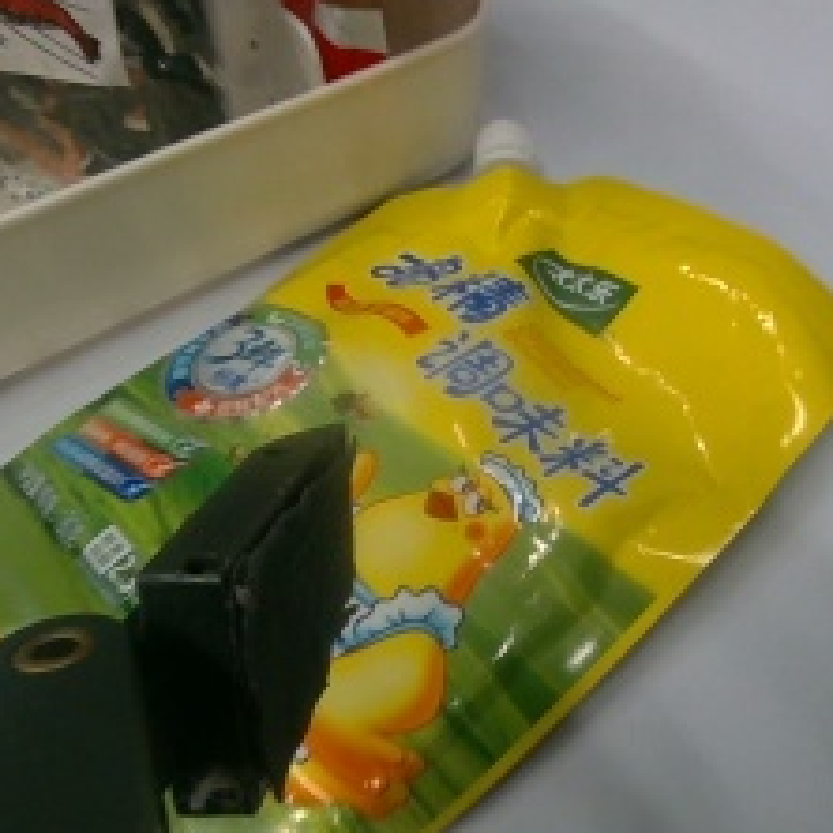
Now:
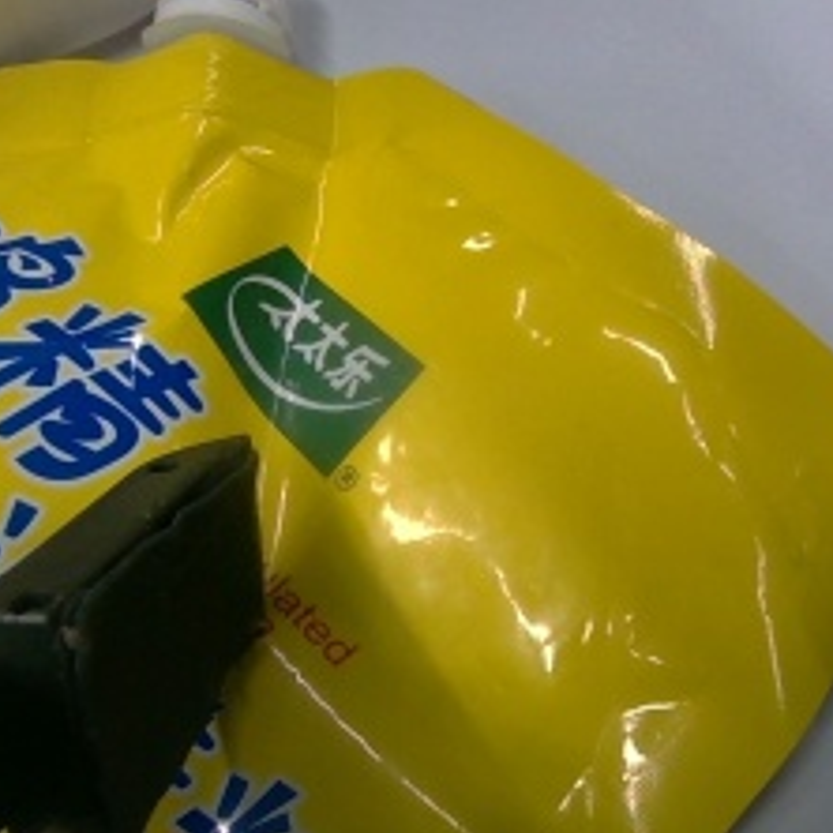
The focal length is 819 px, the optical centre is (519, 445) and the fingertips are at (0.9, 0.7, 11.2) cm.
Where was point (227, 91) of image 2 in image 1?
[515, 188]
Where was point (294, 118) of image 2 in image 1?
[549, 200]
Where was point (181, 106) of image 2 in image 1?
[493, 197]
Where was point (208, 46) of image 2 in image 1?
[502, 170]
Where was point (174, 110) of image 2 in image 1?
[491, 198]
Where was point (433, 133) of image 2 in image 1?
[618, 201]
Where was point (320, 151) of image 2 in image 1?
[562, 215]
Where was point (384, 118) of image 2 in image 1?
[593, 198]
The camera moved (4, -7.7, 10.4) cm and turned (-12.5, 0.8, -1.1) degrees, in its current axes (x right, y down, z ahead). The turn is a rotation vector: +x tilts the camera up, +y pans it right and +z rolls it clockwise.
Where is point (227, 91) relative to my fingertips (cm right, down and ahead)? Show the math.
Same point in image 1: (515, 188)
Lens distortion: small
Corrected for the turn = (515, 188) rotated by (12.5, -0.8, 1.1) degrees = (510, -27)
Disparity in x = 510 - 227 = 283 px
Pixels from centre = 510 - 519 = -9 px
Depth = (focal length * move right - pixels from centre * move ahead) / disparity = (819 * 4 - (-9) * 10.4) / 283 = (3276 - (-93.6)) / 283 = 3369.6 / 283 = 11.9 cm
Right of the camera = (x - centre x) * depth / focal length = (227 - 519) * 11.9 / 819 = -4.2 cm
Down from the camera = (y - centre y) * depth / focal length = (91 - 445) * 11.9 / 819 = -5.1 cm
From the fingertips = (right, down, depth) - fingertips = (-4.2, -5.1, 11.9) - (0.9, 0.7, 11.2) = (-5.1, -5.8, 0.7) cm
Between the fingers? no
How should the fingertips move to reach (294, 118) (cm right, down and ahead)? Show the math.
Same point in image 1: (549, 200)
Lens distortion: small
Corrected for the turn = (549, 200) rotated by (12.5, -0.8, 1.1) degrees = (547, -11)
Disparity in x = 547 - 294 = 253 px
Pixels from centre = 547 - 519 = 28 px
Depth = (focal length * move right - pixels from centre * move ahead) / disparity = (819 * 4 - 28 * 10.4) / 253 = (3276 - 291.2) / 253 = 2984.8 / 253 = 11.8 cm
Right of the camera = (x - centre x) * depth / focal length = (294 - 519) * 11.8 / 819 = -3.2 cm
Down from the camera = (y - centre y) * depth / focal length = (118 - 445) * 11.8 / 819 = -4.7 cm
From the fingertips = (right, down, depth) - fingertips = (-3.2, -4.7, 11.8) - (0.9, 0.7, 11.2) = (-4.1, -5.4, 0.6) cm
Between the fingers? no
